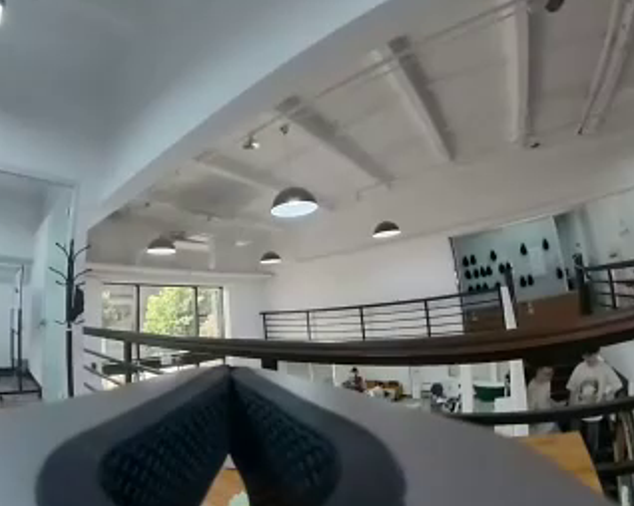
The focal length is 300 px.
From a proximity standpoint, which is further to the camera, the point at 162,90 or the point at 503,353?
the point at 162,90

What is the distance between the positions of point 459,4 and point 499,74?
3.899m

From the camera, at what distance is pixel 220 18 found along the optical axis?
1582mm

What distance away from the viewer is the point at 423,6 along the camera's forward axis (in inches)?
40.18

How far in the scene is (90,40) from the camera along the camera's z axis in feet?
6.565

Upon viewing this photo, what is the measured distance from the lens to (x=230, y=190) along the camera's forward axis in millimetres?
5962

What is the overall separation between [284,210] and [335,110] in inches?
79.06

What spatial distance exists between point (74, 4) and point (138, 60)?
82.9 cm

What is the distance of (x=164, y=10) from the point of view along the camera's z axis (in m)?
2.038

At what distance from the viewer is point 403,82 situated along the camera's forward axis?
3.748 meters

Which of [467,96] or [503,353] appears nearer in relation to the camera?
[503,353]

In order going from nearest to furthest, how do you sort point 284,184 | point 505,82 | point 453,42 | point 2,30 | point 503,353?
point 503,353
point 2,30
point 453,42
point 505,82
point 284,184

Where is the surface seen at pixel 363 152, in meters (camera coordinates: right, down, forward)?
(0.953, -1.922, 5.773)

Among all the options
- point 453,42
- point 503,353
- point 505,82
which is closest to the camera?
point 503,353

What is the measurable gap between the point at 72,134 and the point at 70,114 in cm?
25.1

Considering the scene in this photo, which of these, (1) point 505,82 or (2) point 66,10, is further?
(1) point 505,82

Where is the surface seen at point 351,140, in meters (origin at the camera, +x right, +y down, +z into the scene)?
(0.675, -1.991, 5.283)

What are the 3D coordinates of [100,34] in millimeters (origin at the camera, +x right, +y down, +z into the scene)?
(-1999, -2150, 1993)

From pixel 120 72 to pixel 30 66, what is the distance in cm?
101.6

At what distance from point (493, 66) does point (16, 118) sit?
5.918 m

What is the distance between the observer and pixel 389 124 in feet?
16.256

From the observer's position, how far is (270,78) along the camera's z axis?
1319mm

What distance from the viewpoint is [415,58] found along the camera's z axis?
3493mm
